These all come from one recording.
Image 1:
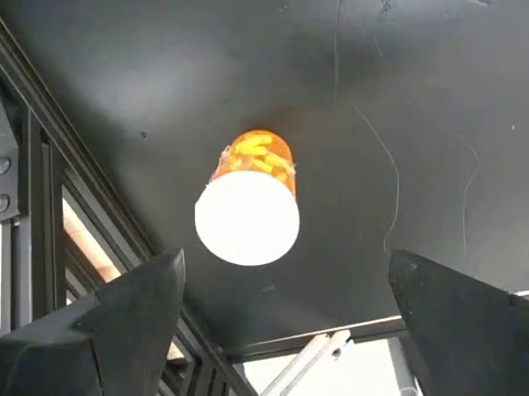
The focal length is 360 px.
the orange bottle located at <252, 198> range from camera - 5.7 inches
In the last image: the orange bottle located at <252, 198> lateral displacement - Left 0.5 inches
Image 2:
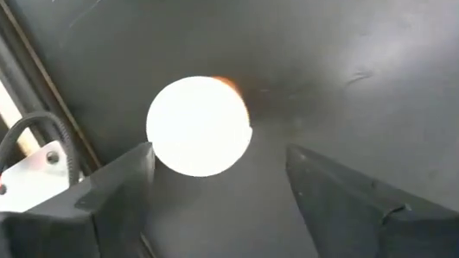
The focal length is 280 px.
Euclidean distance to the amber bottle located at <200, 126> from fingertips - 0.6 inches
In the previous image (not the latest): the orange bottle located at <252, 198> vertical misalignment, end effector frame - Up 0.3 inches
